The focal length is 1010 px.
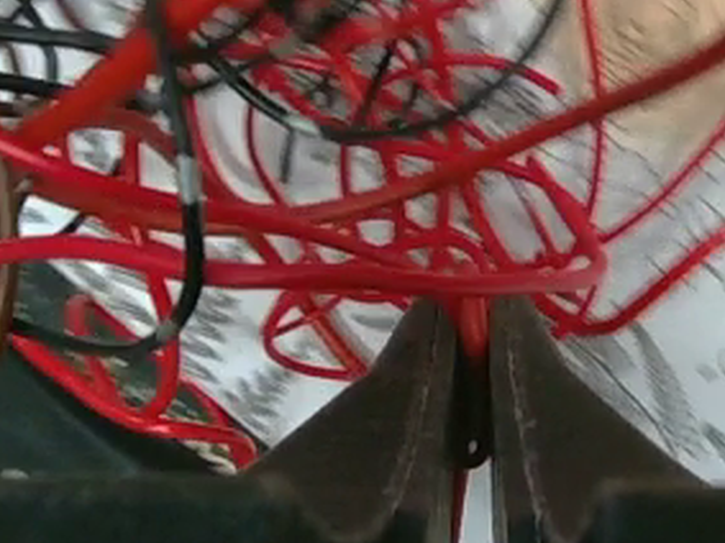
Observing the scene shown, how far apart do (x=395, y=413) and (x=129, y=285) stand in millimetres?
120

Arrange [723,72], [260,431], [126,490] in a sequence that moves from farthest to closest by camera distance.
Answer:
1. [260,431]
2. [723,72]
3. [126,490]

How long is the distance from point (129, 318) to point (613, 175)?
0.102 metres

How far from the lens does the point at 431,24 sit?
0.167 meters

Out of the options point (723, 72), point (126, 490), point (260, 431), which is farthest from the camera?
point (260, 431)

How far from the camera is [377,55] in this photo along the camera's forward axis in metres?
0.170

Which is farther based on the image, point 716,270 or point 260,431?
point 260,431

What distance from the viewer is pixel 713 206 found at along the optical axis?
6.30 inches

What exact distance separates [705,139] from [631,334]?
0.116ft

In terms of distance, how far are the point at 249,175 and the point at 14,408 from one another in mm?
80

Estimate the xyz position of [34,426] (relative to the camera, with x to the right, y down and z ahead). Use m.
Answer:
(-0.068, 0.032, 0.226)

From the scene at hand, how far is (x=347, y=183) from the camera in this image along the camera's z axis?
180mm

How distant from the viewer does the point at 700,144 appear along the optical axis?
15.9cm

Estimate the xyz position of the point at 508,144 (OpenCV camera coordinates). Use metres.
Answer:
(0.024, -0.021, 0.162)

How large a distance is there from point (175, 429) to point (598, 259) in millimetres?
91

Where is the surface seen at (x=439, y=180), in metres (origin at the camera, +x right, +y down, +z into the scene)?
(0.012, -0.014, 0.159)

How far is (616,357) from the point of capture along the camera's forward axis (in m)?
0.171

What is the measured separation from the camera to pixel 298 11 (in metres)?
0.169

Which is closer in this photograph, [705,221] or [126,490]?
[126,490]

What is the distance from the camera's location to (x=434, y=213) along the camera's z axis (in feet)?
0.570

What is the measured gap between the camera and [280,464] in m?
0.088

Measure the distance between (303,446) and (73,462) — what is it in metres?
0.145
